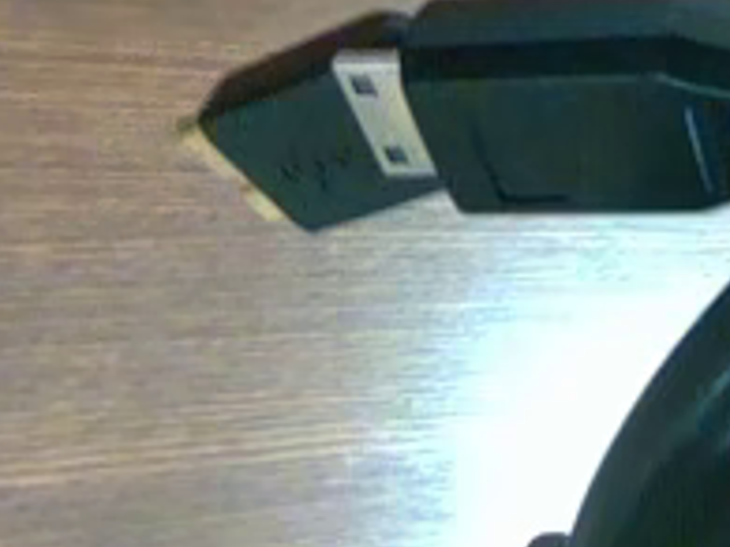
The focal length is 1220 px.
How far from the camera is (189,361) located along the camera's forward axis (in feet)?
1.097

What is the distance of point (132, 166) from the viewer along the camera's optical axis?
0.319m

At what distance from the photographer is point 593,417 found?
369mm

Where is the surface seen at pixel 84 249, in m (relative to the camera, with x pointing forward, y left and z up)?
(0.321, 0.065, 0.007)

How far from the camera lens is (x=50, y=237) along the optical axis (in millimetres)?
319

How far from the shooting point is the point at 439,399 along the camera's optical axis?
355 mm

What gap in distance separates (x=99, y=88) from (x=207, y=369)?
0.248 ft

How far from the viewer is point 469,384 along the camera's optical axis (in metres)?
0.356

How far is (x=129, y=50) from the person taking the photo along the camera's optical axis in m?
0.313

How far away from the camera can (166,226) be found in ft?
1.065

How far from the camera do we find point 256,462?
345 mm

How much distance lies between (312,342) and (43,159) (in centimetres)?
8.0

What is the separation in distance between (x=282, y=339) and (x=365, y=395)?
28 mm

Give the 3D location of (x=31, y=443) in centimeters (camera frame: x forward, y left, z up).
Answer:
(32.9, 7.7, -4.0)

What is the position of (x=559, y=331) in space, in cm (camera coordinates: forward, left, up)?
(35.9, -5.7, -1.7)

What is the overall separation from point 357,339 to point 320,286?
0.019 m

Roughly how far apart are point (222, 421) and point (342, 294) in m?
0.044

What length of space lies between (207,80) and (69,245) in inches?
2.00
